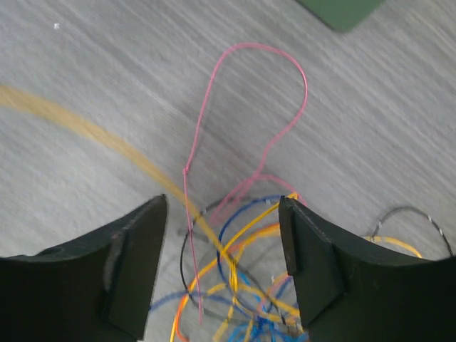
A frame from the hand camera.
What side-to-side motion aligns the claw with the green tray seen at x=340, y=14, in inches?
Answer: 3.3 to the right
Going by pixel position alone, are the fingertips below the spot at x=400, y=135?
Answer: yes
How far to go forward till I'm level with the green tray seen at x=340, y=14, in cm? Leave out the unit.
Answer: 13.2
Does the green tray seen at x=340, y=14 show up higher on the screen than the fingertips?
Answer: yes
